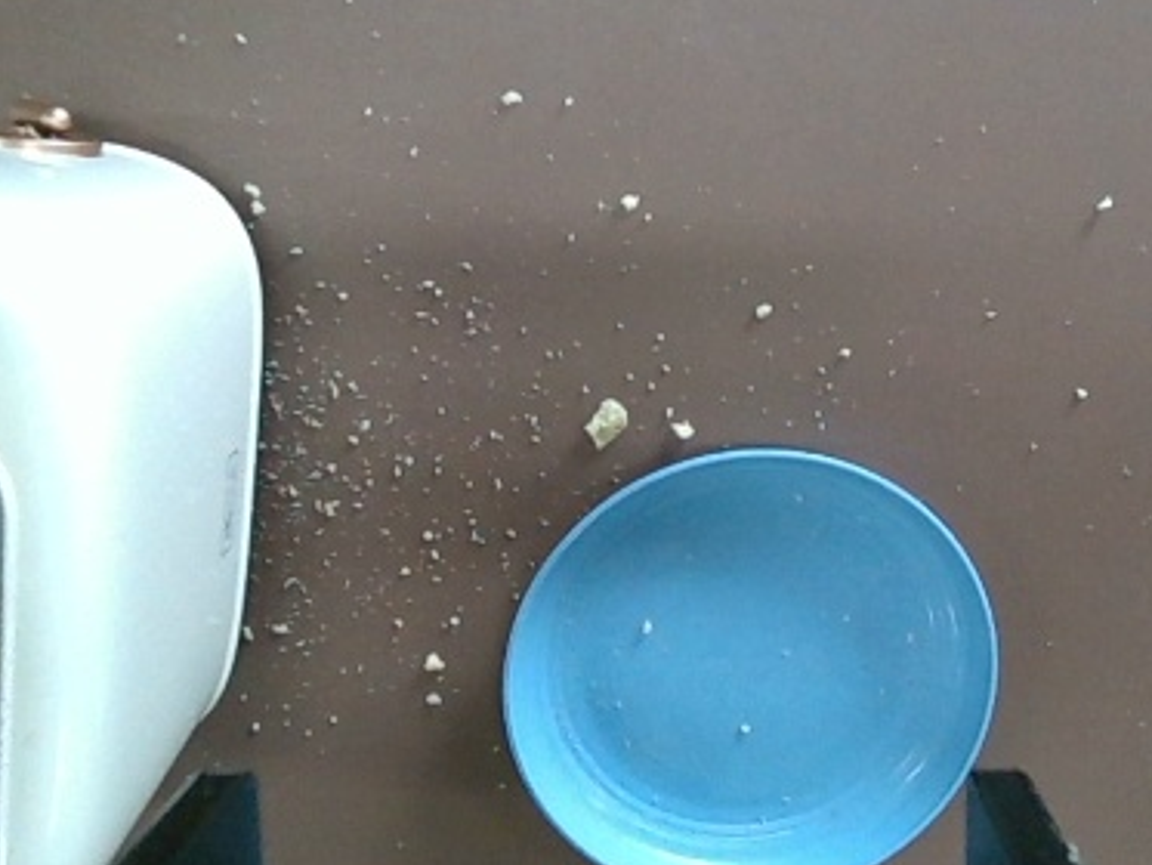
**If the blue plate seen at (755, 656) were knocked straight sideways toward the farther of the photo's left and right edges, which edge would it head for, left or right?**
left

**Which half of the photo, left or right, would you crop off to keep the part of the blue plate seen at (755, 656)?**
left

